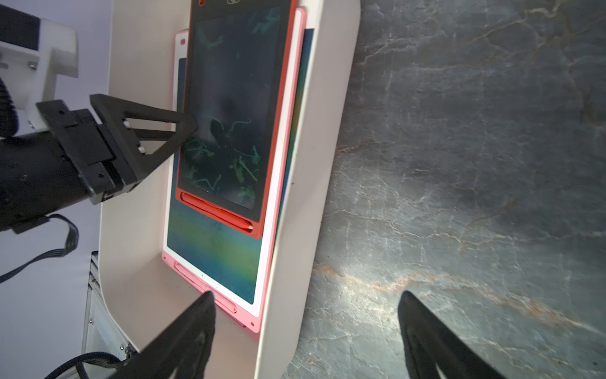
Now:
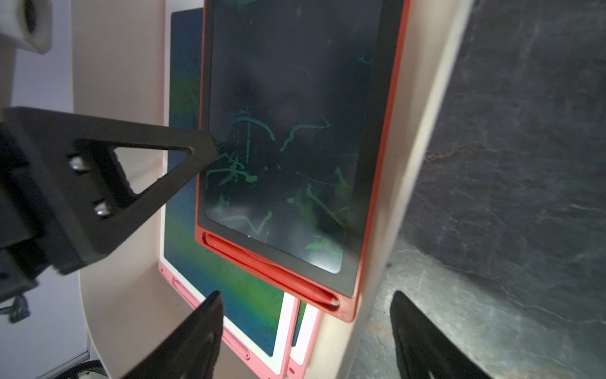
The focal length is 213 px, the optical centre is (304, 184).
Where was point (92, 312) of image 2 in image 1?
[107, 288]
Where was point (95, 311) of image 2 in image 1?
[110, 288]
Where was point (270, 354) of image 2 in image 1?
[251, 303]
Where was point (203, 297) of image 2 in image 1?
[201, 273]
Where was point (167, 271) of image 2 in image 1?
[169, 257]
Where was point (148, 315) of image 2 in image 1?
[153, 291]
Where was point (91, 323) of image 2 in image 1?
[107, 297]
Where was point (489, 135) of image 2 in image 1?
[375, 133]
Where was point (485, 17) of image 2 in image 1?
[368, 68]
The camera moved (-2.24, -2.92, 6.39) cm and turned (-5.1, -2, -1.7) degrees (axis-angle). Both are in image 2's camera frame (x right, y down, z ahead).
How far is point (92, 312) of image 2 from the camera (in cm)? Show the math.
In image 1: (107, 288)
Lens distortion: small, but non-square pixels can throw off triangulation
Depth ≈ 20.4 cm
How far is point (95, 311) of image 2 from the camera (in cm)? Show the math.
In image 1: (110, 288)
Lens distortion: small, but non-square pixels can throw off triangulation
Depth ≈ 20.6 cm
